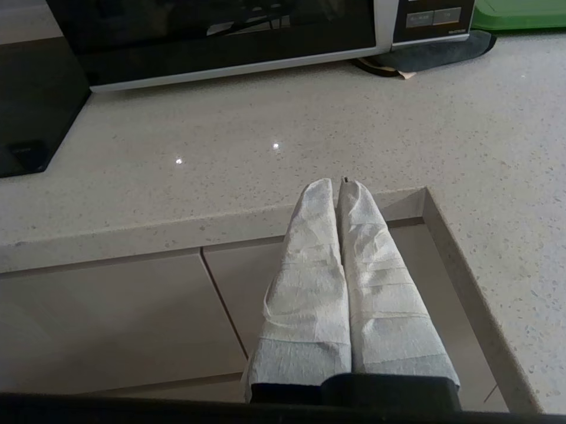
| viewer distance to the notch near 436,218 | 0.310 m |
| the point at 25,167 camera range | 0.436 m |
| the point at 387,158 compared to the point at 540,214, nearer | the point at 540,214 |
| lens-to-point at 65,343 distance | 0.428 m |
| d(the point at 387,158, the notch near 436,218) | 0.083 m |
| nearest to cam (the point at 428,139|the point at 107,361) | the point at 428,139 |
